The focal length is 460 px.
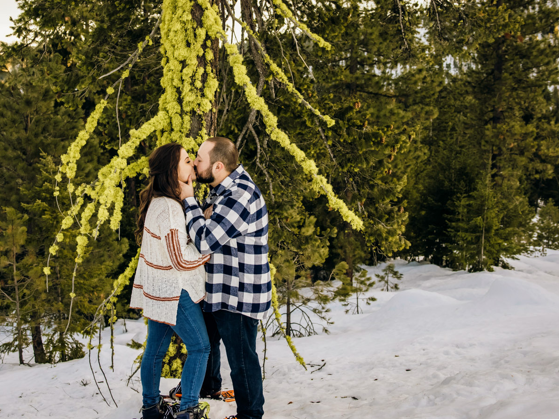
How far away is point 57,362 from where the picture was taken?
11.7 meters

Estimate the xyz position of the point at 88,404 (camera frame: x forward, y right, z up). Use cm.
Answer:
(585, -248, -253)

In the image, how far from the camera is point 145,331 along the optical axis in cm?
1423

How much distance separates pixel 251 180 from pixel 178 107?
0.87 m

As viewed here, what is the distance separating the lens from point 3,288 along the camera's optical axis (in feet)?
47.8

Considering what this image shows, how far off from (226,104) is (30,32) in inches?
93.9

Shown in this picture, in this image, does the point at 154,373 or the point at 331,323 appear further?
the point at 331,323

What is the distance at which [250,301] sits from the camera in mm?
3318

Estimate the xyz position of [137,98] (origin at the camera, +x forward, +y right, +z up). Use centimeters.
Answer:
(659, -214, 166)

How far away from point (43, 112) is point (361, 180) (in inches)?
509

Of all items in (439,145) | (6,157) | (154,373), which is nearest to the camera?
(154,373)

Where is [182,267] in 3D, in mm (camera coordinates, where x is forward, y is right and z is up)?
(3099, -671, -394)

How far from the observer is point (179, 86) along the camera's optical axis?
11.3 feet

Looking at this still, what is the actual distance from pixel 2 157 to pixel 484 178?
648 inches

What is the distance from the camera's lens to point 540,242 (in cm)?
2197

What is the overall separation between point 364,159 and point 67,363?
6.71 meters

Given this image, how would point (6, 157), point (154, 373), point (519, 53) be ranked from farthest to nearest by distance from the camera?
1. point (519, 53)
2. point (6, 157)
3. point (154, 373)

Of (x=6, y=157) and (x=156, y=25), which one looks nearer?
(x=156, y=25)

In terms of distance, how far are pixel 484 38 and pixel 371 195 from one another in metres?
2.45

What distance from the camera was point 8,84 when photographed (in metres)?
13.2

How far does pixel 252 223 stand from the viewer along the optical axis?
10.6 feet

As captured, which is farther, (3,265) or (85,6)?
(3,265)

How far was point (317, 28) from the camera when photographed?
16.9 feet
